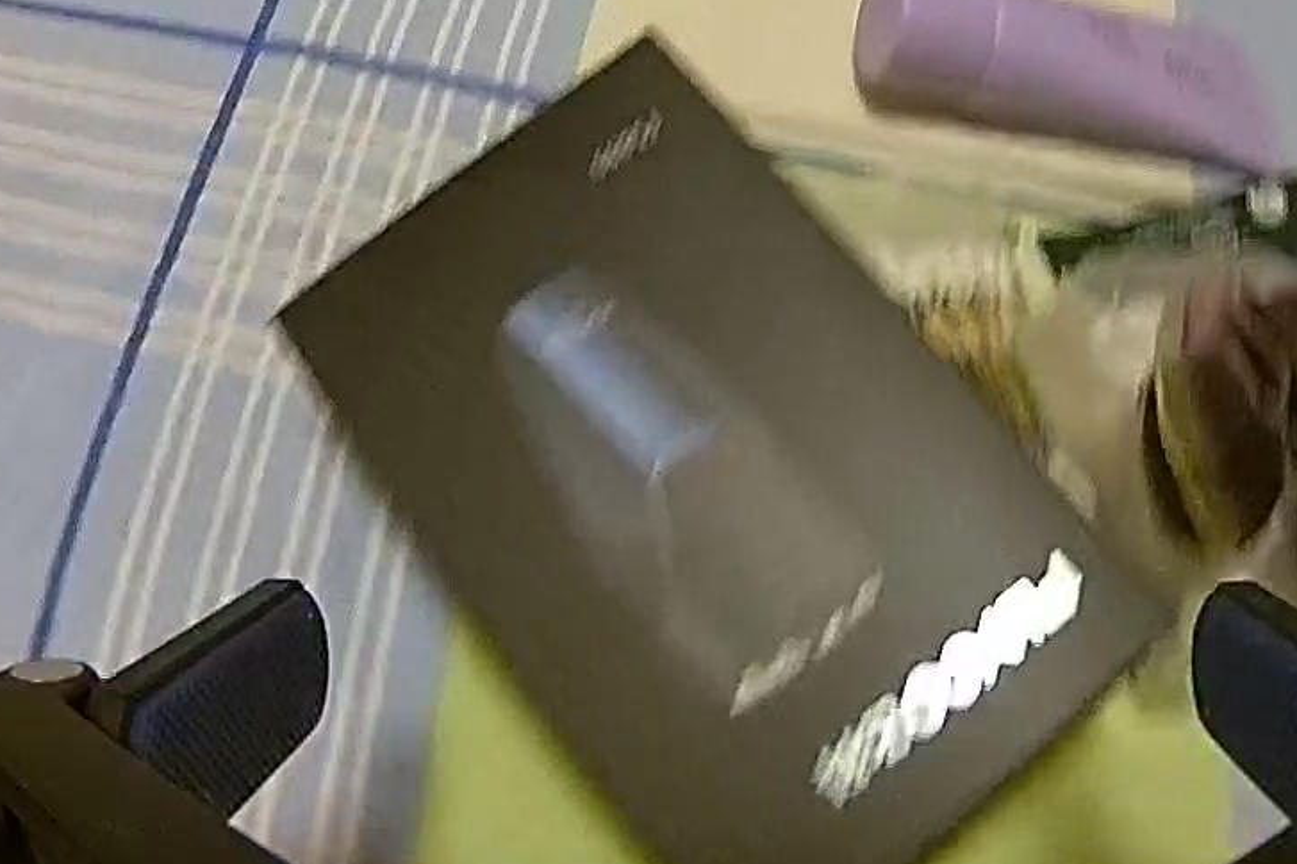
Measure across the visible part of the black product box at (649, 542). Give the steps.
Real size ≈ 7.5 cm
Endpoints: (508, 665), (907, 319)
Size in the image = √((907 − 508)² + (665 − 319)²) = 528 px
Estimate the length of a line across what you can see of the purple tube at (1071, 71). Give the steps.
Real size ≈ 3.1 cm
Endpoints: (1060, 136), (1084, 3)
Size in the image = √((1084 − 1060)² + (136 − 3)²) = 135 px
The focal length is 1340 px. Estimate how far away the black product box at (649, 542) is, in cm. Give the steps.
Distance = focal length × real size ÷ size in the image = 1340 × 7.5 ÷ 528 = 19.0 cm
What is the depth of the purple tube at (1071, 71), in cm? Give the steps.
Distance = focal length × real size ÷ size in the image = 1340 × 3.1 ÷ 135 = 30.8 cm
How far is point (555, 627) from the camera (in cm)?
18.0
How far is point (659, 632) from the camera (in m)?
0.178
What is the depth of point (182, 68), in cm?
26.9
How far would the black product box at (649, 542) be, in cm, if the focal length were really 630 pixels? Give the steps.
Distance = focal length × real size ÷ size in the image = 630 × 7.5 ÷ 528 = 8.9 cm
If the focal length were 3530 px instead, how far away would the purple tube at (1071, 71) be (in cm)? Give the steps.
Distance = focal length × real size ÷ size in the image = 3530 × 3.1 ÷ 135 = 81.1 cm
